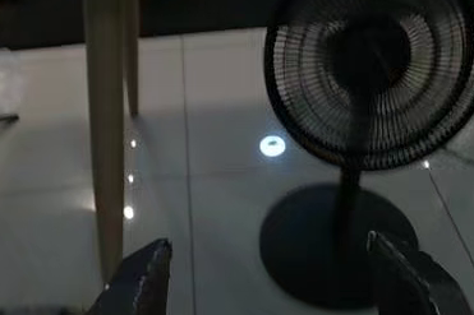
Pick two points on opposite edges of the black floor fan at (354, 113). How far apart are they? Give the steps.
True size ≈ 27.0 cm
Opposite edges: (266, 74), (435, 149)
Size in the image = √((435 − 266)² + (149 − 74)²) = 185 px
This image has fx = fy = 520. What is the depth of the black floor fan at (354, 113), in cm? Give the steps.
Distance = focal length × true size / size in the image = 520 × 27.0 / 185 = 75.9 cm
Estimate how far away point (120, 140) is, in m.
0.695
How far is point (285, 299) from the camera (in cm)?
99.2
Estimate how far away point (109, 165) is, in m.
0.710
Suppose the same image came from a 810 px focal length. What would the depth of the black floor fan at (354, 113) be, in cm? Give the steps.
Distance = focal length × true size / size in the image = 810 × 27.0 / 185 = 118.2 cm
